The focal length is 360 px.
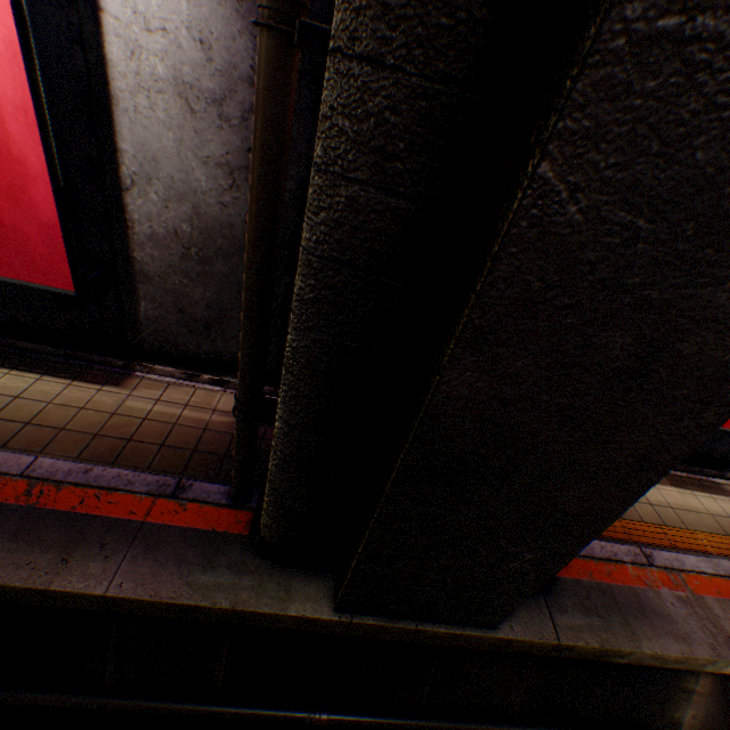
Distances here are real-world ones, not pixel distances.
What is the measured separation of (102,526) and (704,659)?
19.8 ft

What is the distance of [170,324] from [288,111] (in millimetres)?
3542

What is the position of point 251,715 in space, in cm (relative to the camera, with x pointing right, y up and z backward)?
(-101, -313, -326)

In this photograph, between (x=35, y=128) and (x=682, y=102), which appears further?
(x=35, y=128)

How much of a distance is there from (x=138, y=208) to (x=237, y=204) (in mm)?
1048

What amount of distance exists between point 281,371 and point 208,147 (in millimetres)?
2706

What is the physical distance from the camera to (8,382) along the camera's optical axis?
4266mm

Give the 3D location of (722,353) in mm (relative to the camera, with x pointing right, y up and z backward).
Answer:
(1596, 53, -1629)

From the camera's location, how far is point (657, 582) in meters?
4.23

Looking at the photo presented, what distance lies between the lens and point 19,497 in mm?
3312

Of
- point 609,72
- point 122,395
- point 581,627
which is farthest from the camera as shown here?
point 122,395

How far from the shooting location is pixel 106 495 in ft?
11.5

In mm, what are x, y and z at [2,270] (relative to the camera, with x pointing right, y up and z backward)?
(-3523, 915, -3551)

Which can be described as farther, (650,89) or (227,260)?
(227,260)

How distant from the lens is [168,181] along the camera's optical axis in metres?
3.70

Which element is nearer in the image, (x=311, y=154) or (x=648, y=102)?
(x=648, y=102)

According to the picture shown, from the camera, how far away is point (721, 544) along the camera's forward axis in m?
4.93

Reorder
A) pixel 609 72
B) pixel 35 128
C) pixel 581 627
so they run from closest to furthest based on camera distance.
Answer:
pixel 609 72 < pixel 35 128 < pixel 581 627

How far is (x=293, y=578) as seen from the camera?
10.9 ft

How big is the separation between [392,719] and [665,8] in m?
4.99

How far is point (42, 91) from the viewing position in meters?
2.76

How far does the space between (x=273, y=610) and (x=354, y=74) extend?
12.1ft

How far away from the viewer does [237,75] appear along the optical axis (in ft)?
10.6
